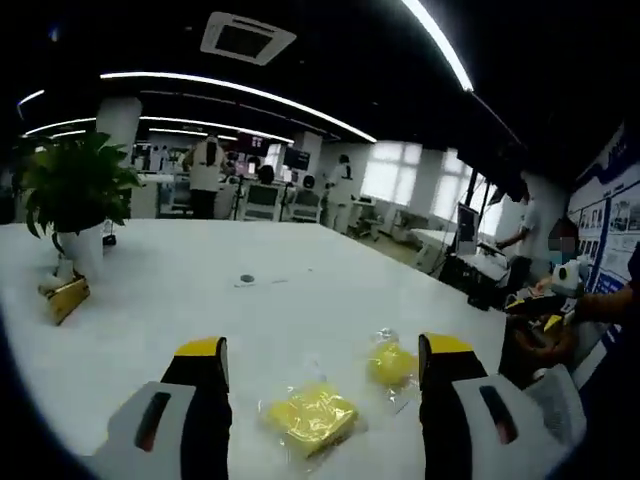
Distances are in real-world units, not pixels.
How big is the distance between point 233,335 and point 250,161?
340.1cm

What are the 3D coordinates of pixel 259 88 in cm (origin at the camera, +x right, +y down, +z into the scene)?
(-122.1, -289.3, 315.2)

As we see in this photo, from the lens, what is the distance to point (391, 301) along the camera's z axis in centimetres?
56.0

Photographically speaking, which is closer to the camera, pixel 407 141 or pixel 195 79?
pixel 195 79

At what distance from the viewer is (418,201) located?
4.734 meters

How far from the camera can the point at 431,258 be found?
9.442 ft

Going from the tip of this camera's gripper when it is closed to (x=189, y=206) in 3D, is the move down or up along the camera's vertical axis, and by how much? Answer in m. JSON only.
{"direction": "up", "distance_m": 0.512}

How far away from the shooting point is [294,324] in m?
0.392

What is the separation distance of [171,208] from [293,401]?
10.145 feet

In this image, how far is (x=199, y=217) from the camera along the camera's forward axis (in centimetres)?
243.1

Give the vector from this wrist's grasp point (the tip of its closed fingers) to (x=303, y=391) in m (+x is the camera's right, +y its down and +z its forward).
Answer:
(-0.022, 0.132, 0.083)

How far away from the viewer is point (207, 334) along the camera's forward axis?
29.8 cm

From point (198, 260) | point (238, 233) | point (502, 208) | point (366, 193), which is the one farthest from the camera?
point (366, 193)

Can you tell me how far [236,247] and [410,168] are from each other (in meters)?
5.195

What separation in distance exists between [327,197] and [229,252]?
3.282m

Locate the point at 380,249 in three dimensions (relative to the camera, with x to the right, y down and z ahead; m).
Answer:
(1.111, 0.181, 4.034)

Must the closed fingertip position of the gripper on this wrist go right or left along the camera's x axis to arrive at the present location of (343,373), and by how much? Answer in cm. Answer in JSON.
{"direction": "right", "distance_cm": 3.5}

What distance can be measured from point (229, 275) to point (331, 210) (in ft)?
11.249

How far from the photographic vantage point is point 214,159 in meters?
2.210

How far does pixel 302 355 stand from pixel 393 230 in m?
5.004

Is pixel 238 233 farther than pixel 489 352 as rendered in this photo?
Yes

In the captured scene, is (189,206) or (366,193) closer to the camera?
(189,206)

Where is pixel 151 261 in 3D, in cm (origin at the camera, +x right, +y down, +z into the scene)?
(-47.4, 5.9, 44.0)

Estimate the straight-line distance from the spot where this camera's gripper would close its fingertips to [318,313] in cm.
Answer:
34.1

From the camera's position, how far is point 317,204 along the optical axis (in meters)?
3.362

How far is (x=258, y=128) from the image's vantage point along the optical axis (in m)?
5.891

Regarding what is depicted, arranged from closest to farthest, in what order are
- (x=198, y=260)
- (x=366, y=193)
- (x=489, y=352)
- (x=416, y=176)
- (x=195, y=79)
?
(x=489, y=352), (x=198, y=260), (x=195, y=79), (x=416, y=176), (x=366, y=193)
